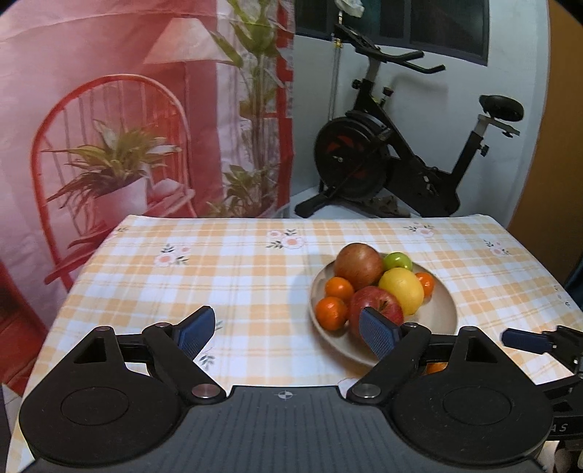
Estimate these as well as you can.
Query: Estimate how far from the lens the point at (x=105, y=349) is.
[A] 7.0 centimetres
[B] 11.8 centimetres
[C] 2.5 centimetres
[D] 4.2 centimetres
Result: [A] 7.0 centimetres
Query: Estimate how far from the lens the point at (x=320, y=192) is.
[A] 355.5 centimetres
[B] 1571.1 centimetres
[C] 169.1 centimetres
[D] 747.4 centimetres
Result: [C] 169.1 centimetres
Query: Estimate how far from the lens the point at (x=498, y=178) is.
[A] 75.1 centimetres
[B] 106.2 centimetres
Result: [B] 106.2 centimetres
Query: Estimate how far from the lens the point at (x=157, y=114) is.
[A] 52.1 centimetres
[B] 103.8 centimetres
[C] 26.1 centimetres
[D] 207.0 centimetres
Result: [A] 52.1 centimetres
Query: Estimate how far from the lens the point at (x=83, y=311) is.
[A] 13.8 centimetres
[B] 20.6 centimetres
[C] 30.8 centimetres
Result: [C] 30.8 centimetres
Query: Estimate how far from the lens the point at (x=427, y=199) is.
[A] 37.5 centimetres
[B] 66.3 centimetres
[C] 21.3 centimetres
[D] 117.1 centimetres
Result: [D] 117.1 centimetres
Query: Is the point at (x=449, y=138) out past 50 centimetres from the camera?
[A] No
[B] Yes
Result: [B] Yes
